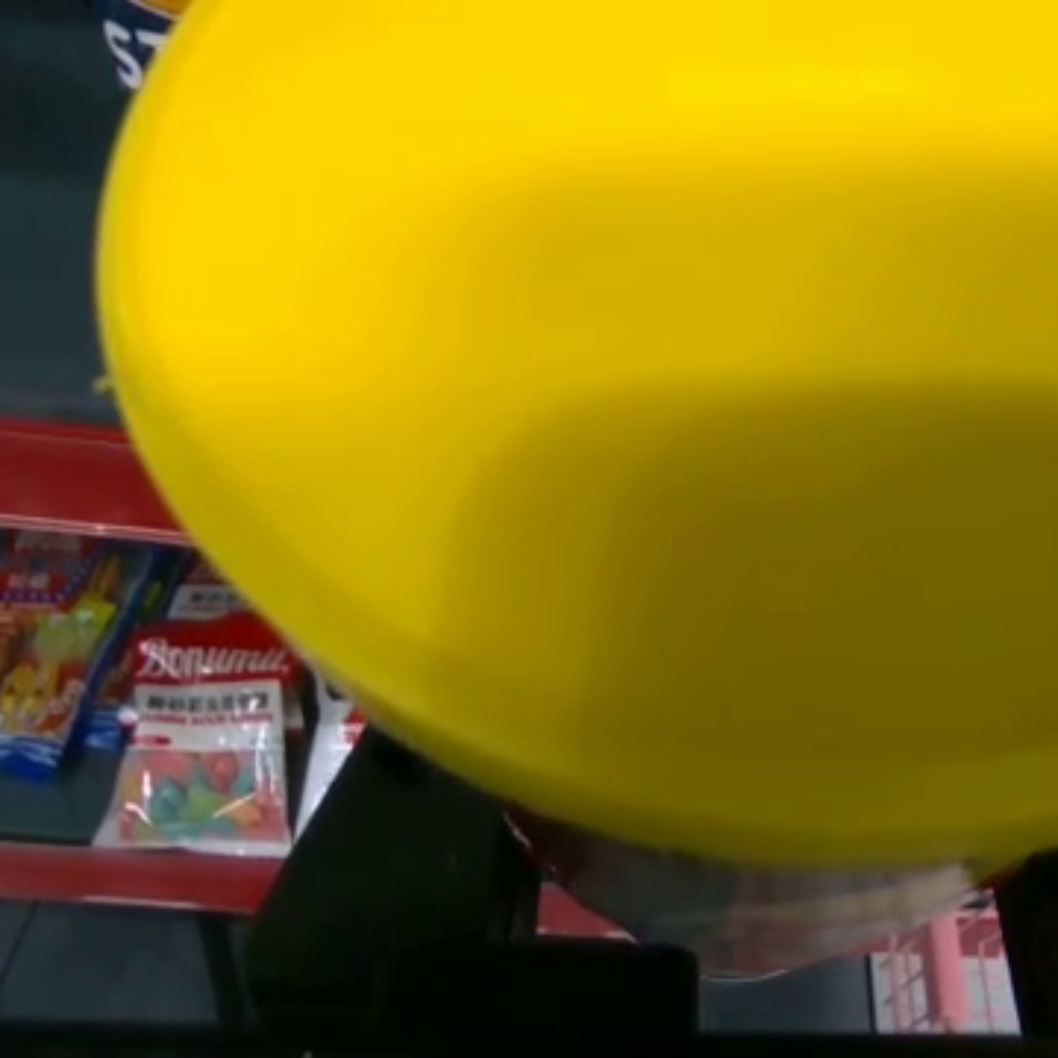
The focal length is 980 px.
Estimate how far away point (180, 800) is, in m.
0.664
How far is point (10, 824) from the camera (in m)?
0.654
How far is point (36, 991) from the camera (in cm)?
94.0
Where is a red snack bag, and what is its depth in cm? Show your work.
Location: (198, 797)
Edges: (192, 846), (200, 623)
Size in the image = sqrt((200 - 192)^2 + (846 - 623)^2) = 223 px
Actual size ≈ 15.7 cm
Distance = focal length * actual size / size in the image = 980 * 15.7 / 223 = 69.0 cm
